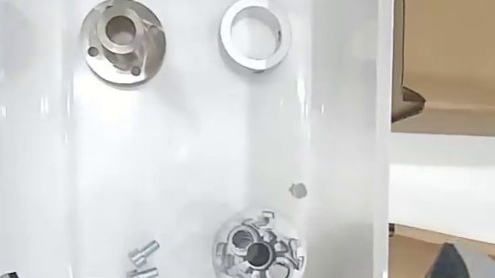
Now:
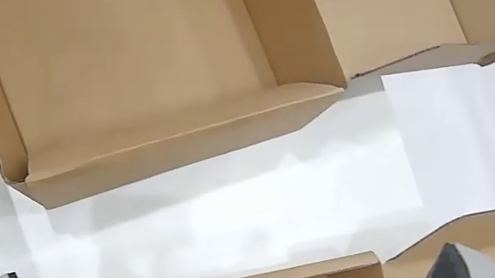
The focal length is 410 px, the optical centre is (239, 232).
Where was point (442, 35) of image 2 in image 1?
out of view
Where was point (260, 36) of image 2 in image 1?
out of view
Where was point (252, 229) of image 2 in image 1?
out of view
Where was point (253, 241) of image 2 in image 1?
out of view
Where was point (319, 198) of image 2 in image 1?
out of view
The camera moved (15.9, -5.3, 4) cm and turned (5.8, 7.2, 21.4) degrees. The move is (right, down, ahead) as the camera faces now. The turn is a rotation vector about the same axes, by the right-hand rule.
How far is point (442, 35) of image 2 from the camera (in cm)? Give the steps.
In image 1: out of view, so can't triangulate
Estimated depth ≈ 36.2 cm
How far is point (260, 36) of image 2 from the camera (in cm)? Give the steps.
In image 1: out of view, so can't triangulate
Estimated depth ≈ 33.4 cm
